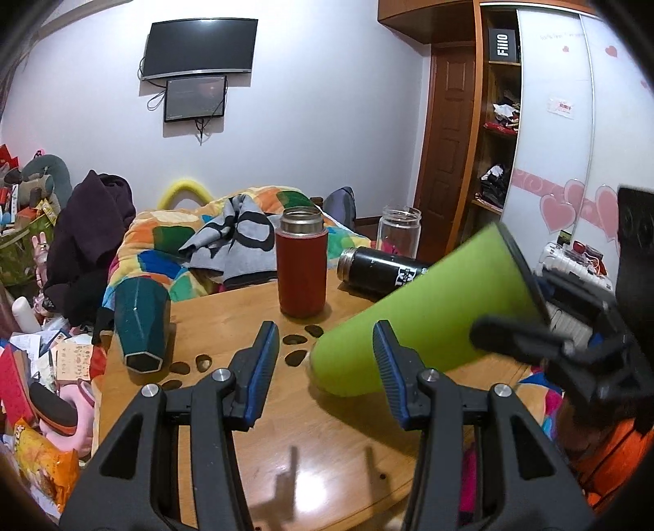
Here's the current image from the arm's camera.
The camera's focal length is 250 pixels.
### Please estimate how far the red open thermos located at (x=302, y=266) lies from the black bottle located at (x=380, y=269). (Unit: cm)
roughly 11.6 cm

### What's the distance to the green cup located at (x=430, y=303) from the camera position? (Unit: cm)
Approximately 11.6 cm.

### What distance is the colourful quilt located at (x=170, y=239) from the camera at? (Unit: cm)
Somewhere near 67.7 cm.

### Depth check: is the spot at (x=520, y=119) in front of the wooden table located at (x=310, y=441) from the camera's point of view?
Nope

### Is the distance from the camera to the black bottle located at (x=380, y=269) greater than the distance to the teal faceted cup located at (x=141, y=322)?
Yep

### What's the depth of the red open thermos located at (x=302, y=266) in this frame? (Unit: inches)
About 10.9 in.

